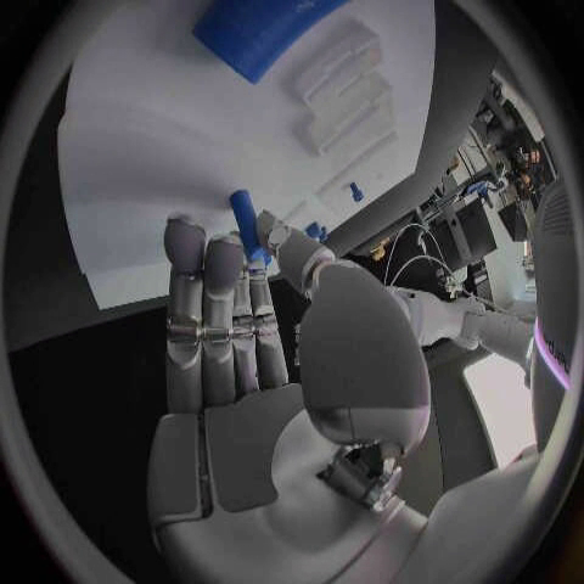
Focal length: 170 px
Q1. What's the camera's distance to the board at (158,146)?
(A) 11 centimetres (B) 6 centimetres
A1. (B)

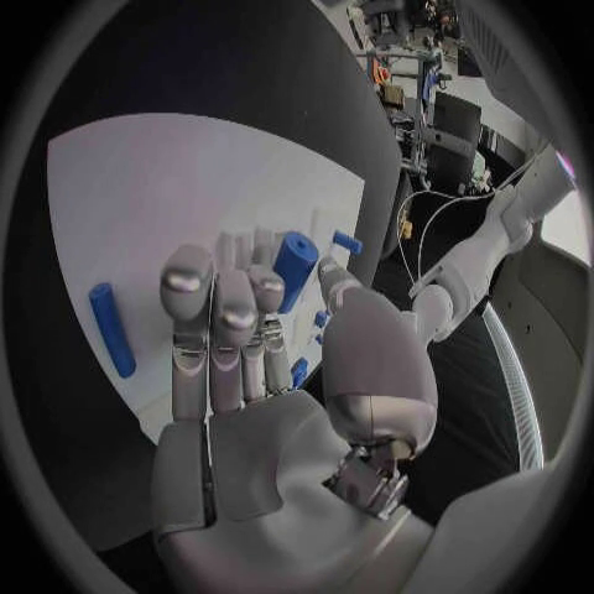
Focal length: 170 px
Q2. What's the camera's distance to the spot at (185,135)?
(A) 7 centimetres (B) 14 centimetres (C) 27 centimetres (D) 3 centimetres
A2. (A)

